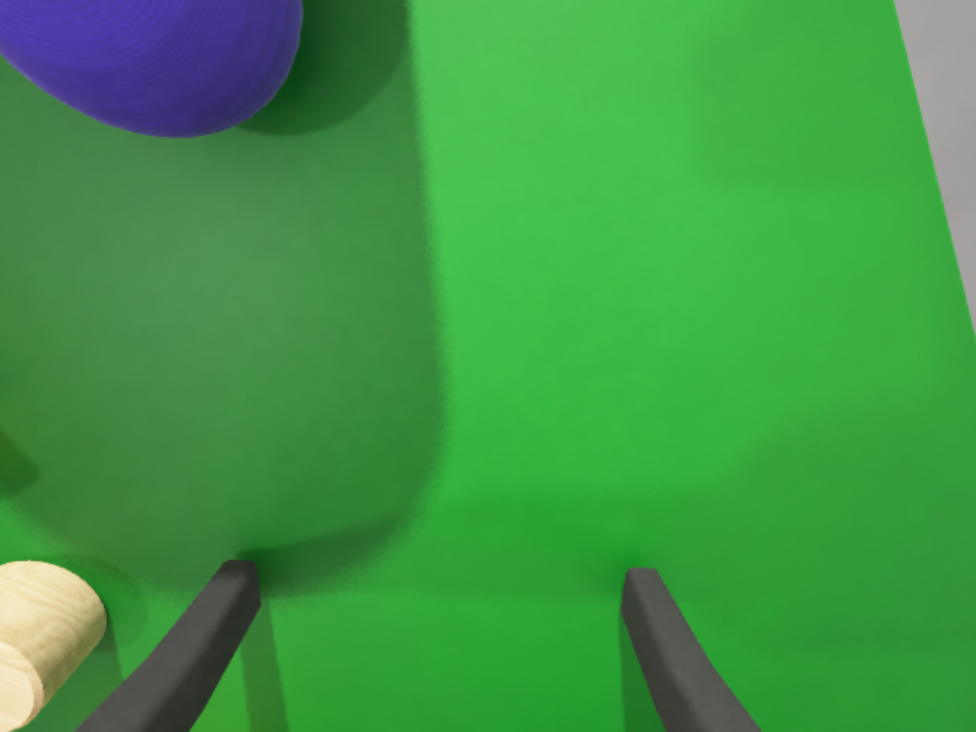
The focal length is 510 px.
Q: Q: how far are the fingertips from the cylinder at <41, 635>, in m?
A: 0.090
